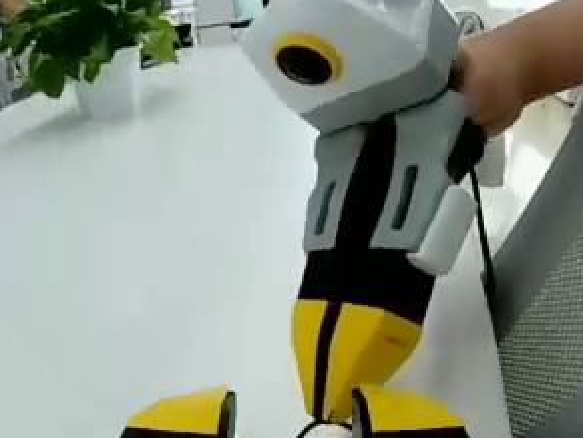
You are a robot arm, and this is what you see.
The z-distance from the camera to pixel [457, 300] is 26.2 centimetres.
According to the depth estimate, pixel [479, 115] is 19.3 centimetres from the camera.
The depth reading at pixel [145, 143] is 59.2 centimetres.
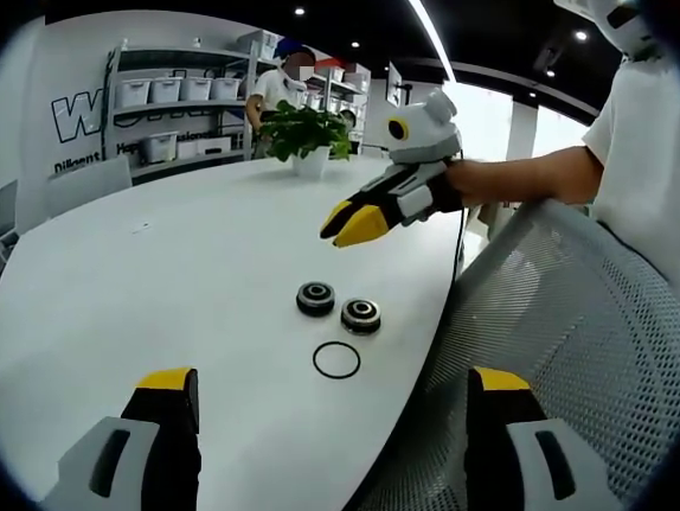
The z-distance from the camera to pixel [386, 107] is 515.1 centimetres.
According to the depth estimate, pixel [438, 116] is 21.2 centimetres from the camera.
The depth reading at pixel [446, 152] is 22.3 centimetres.
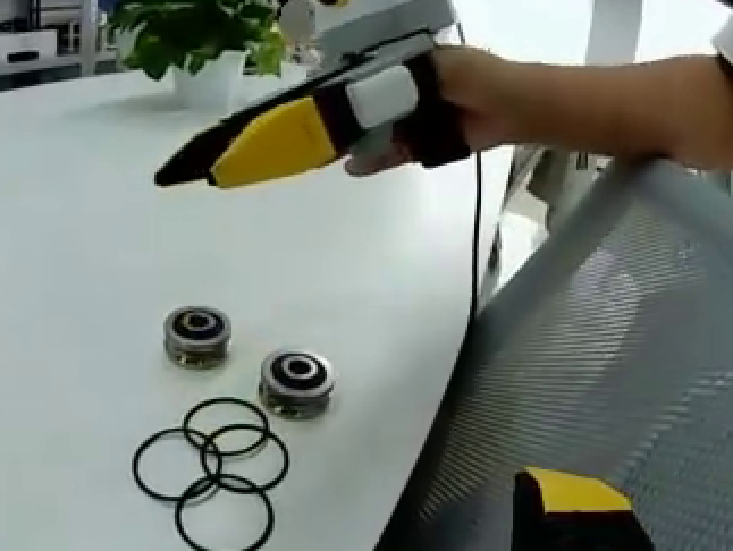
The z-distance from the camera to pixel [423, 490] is 24.6 centimetres.
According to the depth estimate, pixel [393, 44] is 22.3 centimetres from the camera.
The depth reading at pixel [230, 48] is 82.4 centimetres.
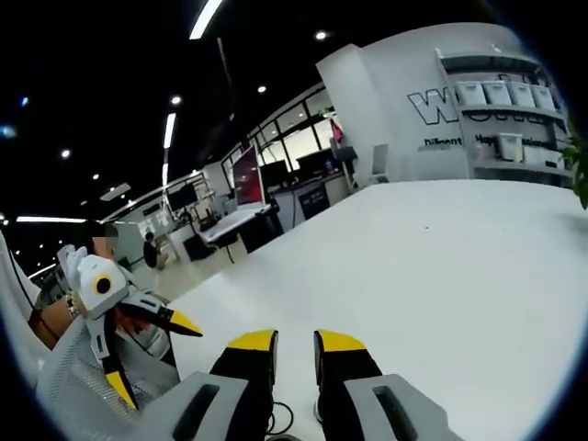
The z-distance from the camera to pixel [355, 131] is 225.8 centimetres.
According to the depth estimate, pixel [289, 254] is 53.9 centimetres from the camera.
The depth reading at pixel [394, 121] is 185.6 centimetres.
